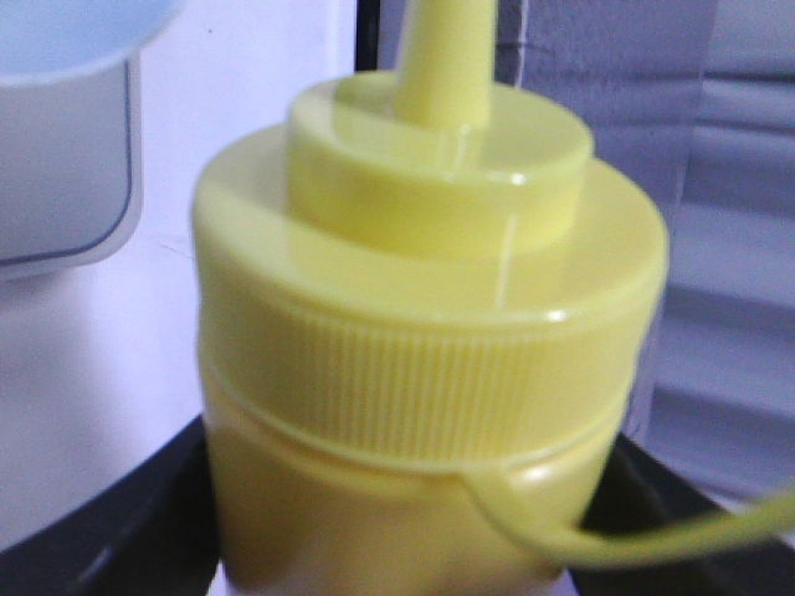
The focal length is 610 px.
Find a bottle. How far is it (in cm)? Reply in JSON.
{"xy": [431, 278], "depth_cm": 6.4}
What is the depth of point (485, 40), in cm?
7.1
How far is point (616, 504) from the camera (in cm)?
8.4
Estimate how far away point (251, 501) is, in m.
0.077
